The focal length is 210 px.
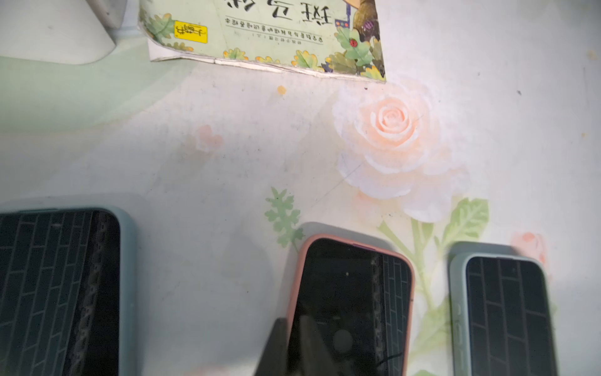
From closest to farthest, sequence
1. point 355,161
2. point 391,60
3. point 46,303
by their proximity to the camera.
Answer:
point 46,303
point 355,161
point 391,60

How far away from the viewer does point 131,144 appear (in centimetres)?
11.9

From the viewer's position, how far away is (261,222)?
12.7 centimetres

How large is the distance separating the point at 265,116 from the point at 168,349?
0.13 metres

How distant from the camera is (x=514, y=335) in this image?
0.455 feet

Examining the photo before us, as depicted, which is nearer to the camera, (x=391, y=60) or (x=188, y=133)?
(x=188, y=133)

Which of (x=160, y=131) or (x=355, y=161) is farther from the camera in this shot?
(x=355, y=161)

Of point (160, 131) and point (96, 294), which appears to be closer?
point (96, 294)

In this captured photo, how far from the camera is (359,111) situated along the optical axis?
15.4 cm

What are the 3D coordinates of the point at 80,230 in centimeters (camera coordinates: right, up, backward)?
(-10.3, -1.3, -10.2)

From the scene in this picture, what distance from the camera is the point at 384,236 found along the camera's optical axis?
0.468 feet

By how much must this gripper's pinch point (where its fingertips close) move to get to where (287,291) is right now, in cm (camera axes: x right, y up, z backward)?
(-0.4, 0.1, -2.7)

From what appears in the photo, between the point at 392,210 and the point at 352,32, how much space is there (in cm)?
13.2

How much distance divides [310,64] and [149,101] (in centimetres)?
10.5

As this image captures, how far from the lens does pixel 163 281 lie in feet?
0.36

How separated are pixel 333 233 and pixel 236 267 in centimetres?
6.2

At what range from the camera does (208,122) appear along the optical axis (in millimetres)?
129

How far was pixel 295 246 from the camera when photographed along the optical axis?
0.422 feet

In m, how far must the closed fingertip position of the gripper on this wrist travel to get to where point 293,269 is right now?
0.03

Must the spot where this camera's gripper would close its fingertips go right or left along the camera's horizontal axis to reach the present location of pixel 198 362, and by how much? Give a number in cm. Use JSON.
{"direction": "left", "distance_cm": 4.9}

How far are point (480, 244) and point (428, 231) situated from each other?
4.6 cm

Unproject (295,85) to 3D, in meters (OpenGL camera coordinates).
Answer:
(0.002, 0.075, -0.147)

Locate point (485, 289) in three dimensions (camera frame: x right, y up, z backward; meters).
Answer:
(0.129, -0.055, -0.141)

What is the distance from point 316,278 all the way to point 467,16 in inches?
10.33

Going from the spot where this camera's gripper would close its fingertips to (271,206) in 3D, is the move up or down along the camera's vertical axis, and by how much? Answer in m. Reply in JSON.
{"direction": "up", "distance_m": 0.047}

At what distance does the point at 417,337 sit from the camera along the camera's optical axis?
0.446ft

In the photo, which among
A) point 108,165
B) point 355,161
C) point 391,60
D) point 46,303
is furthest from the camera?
point 391,60
